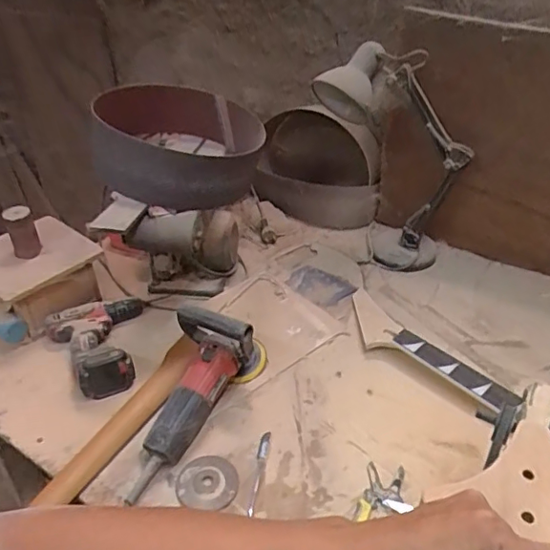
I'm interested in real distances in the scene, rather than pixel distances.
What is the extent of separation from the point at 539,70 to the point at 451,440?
1.977ft

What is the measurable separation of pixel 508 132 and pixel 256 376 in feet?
2.042

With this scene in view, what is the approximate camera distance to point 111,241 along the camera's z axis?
1.241 meters

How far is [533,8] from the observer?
3.267ft

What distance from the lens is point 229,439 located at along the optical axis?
2.680ft

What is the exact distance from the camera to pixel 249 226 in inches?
49.32

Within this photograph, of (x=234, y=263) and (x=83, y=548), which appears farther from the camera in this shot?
(x=234, y=263)

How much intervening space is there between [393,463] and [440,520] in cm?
45.5

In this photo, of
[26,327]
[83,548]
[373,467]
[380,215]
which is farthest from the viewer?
[380,215]

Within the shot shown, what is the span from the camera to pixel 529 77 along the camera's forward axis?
87.1 centimetres

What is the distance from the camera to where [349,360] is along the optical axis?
0.943m

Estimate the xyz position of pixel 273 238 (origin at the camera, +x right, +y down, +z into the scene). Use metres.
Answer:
(-0.003, -0.086, 1.246)

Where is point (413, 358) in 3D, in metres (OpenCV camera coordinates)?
(0.235, 0.141, 0.898)

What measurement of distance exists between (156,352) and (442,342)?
0.534 metres

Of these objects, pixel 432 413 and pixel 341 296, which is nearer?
pixel 432 413

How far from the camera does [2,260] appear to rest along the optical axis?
974mm

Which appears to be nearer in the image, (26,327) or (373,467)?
(373,467)

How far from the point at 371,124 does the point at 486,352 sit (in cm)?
49.9

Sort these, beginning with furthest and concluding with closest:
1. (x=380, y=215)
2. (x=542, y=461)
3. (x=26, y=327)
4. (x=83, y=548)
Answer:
(x=380, y=215) > (x=26, y=327) > (x=542, y=461) > (x=83, y=548)

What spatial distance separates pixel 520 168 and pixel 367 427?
55.6cm

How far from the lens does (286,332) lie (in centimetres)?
100.5

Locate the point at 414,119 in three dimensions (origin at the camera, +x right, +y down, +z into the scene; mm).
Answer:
(277, -308, 1052)

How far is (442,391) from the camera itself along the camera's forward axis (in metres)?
0.838
